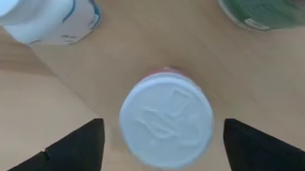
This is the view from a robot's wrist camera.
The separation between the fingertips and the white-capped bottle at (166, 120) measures 0.6cm.
